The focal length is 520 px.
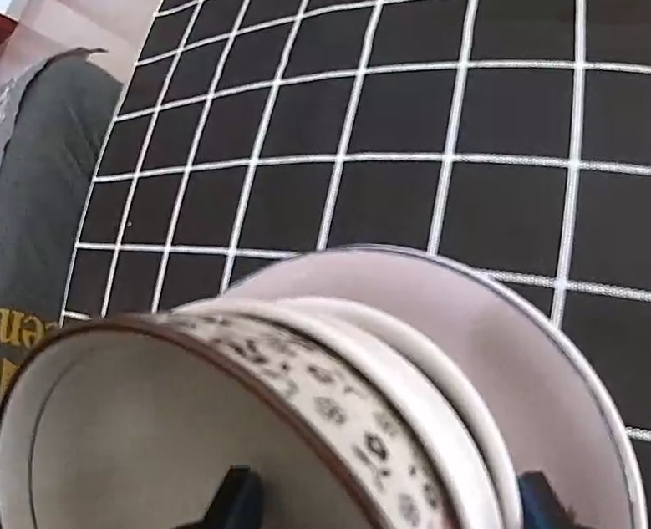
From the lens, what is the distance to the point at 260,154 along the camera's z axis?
0.252m

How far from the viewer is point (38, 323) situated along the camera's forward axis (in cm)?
51.2

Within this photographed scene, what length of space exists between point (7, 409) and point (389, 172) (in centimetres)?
16.5

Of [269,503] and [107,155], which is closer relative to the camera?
[269,503]

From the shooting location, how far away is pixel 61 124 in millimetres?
527

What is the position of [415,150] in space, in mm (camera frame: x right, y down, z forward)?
(36, -48, 207)

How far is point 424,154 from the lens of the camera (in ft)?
0.670

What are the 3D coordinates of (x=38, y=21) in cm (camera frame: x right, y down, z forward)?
(-131.1, -114.1, 185.8)

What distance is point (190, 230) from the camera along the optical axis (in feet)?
0.868

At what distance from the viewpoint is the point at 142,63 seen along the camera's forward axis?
0.341 m

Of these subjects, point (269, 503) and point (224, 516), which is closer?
point (224, 516)

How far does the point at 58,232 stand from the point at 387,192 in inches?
18.24

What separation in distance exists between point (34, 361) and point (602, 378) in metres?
0.166

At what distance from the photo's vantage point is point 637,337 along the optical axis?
14.5 cm

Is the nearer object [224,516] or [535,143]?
[224,516]

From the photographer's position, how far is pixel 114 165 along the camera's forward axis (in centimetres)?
32.3

